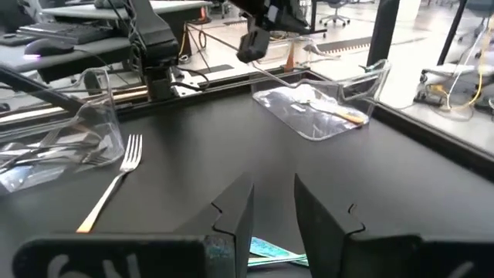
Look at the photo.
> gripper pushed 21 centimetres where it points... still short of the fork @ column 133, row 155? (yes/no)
yes
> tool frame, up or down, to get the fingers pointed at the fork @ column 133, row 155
down
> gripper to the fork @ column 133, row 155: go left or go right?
left
